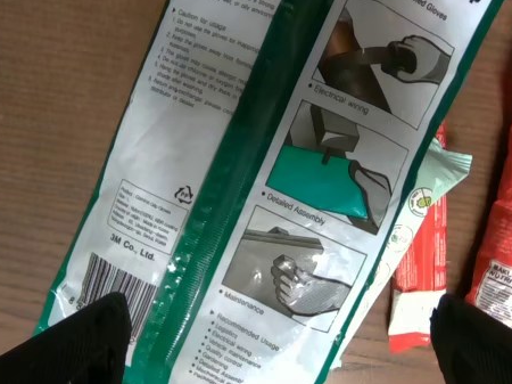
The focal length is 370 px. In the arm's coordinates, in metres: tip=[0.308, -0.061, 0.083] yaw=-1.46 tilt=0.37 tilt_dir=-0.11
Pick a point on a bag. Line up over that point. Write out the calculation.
Bag: pixel (241, 213)
Going straight down, the gripper lands at: (264, 254)
Offset right in the picture ≈ -0.009 m
Offset up in the picture ≈ 0.016 m
Picture right, in the arm's axes = (cos(yaw), sin(yaw)) = (cos(-1.46), sin(-1.46)) = (0.111, -0.994)
Picture up, in the arm's axes = (-sin(yaw), cos(yaw)) = (0.994, 0.111)
Move = offset right × picture right + offset up × picture up = -0.009 × (0.111, -0.994) + 0.016 × (0.994, 0.111) = (0.015, 0.011) m
Target = tip + move = (0.308, -0.061) + (0.015, 0.011) = (0.323, -0.050) m
Length of the move = √(0.015² + 0.011²) = 0.019 m
Already lined up (within 0.02 m)? 0.019 < 0.02, so yes
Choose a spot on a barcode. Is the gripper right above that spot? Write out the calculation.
Barcode: pixel (107, 279)
Going straight down, the gripper lands at: (264, 254)
Offset right in the picture ≈ -0.069 m
Offset up in the picture ≈ -0.015 m
Picture right, in the arm's axes = (cos(yaw), sin(yaw)) = (cos(-1.46), sin(-1.46)) = (0.111, -0.994)
Picture up, in the arm's axes = (-sin(yaw), cos(yaw)) = (0.994, 0.111)
Move = offset right × picture right + offset up × picture up = -0.069 × (0.111, -0.994) + (-0.015) × (0.994, 0.111) = (-0.023, 0.067) m
Target = tip + move = (0.308, -0.061) + (-0.023, 0.067) = (0.285, 0.006) m
Length of the move = √((-0.023)² + 0.067²) = 0.071 m
Lined up (within 0.02 m)? 0.071 ≥ 0.02, so no
